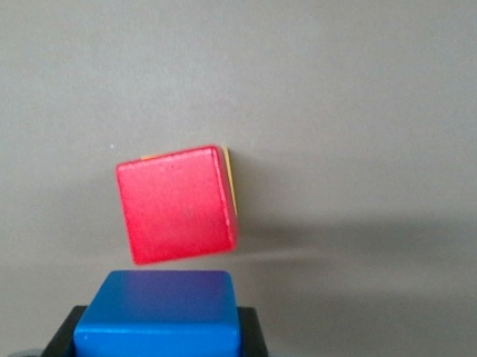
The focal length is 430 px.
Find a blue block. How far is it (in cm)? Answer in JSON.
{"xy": [156, 338], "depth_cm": 13.3}
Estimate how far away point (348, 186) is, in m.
0.28
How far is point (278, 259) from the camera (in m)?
0.29
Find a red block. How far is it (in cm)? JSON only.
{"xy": [176, 195], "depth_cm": 20.3}
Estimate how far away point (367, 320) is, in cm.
28.8
